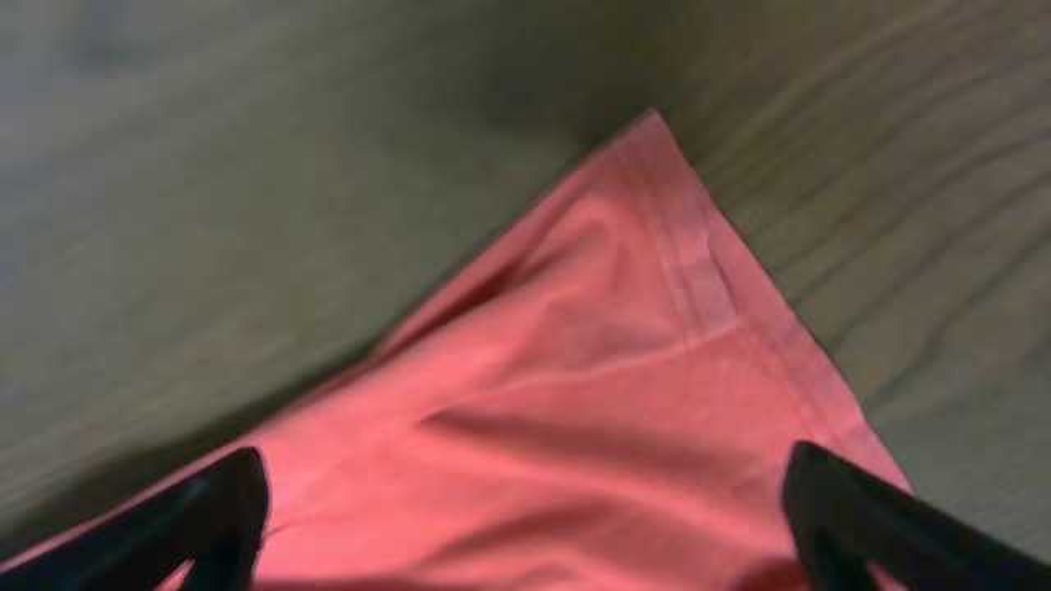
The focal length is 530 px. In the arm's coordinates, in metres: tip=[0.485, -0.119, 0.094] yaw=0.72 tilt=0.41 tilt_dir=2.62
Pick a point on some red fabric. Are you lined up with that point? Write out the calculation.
Red fabric: pixel (546, 450)
Spot straight below the gripper: (559, 378)
Offset right in the image: about -0.005 m
Offset up in the image: about -0.028 m
Image right, in the arm's axes = (cos(yaw), sin(yaw)) = (cos(0.72), sin(0.72)) = (0.752, 0.659)
Image up, in the arm's axes = (-sin(yaw), cos(yaw)) = (-0.659, 0.752)
Move = offset right * image right + offset up * image up = -0.005 * (0.752, 0.659) + (-0.028) * (-0.659, 0.752) = (0.015, -0.024) m
New position = tip + move = (0.485, -0.119) + (0.015, -0.024) = (0.500, -0.143) m
Length of the move = sqrt(0.015^2 + (-0.024)^2) = 0.028 m
Lined up (within 0.02 m)? 0.028 >= 0.02, so no
